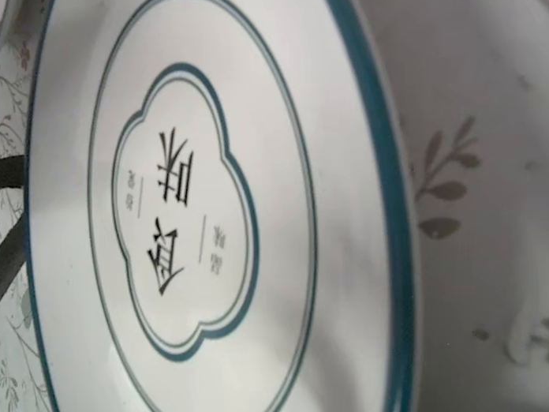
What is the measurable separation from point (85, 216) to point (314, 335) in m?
0.110

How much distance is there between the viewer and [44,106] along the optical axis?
0.191 meters

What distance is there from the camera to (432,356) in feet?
0.315

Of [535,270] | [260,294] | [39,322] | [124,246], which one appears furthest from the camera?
[39,322]

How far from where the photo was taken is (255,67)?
11.4cm

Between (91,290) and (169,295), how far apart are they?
4.8 cm

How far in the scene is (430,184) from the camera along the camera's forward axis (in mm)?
93

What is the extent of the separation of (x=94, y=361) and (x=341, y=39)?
0.144m

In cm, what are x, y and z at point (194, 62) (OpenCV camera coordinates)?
(-2.1, -3.5, 13.3)

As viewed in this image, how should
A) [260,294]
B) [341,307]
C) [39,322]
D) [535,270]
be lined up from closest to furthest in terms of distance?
[535,270] < [341,307] < [260,294] < [39,322]

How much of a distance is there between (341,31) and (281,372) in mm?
70

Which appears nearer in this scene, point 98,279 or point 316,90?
point 316,90

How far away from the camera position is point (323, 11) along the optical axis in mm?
91

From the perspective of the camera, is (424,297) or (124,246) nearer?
(424,297)

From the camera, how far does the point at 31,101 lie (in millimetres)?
193

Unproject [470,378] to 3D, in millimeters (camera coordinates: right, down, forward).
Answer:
(33, 27, 91)

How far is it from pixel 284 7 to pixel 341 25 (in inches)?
0.68

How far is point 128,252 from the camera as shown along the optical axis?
0.556ft

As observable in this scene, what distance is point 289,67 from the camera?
0.104m

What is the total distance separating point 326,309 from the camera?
105 mm

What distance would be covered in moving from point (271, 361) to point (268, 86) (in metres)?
0.057

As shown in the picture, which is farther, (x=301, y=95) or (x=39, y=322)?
(x=39, y=322)

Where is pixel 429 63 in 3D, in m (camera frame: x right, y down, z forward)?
(0.027, -0.024, 0.092)
